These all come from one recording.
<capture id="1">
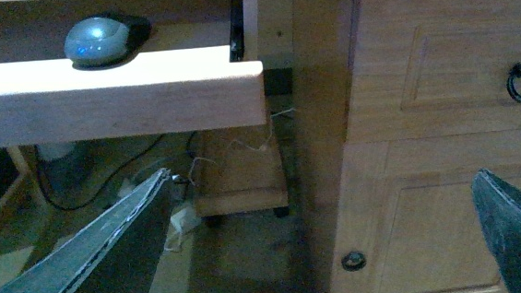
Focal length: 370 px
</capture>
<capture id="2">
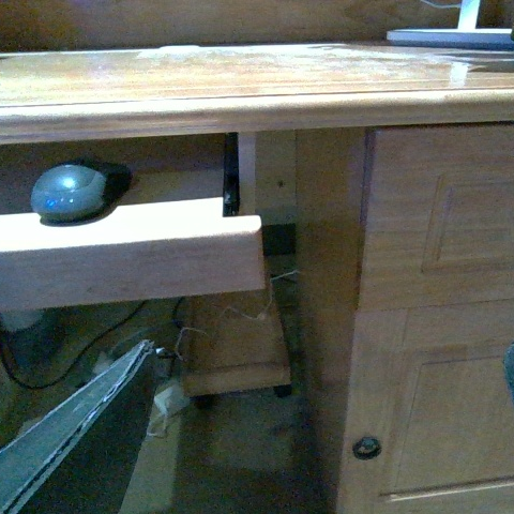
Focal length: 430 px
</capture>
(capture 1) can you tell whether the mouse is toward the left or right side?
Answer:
Left
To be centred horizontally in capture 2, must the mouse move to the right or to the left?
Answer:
Right
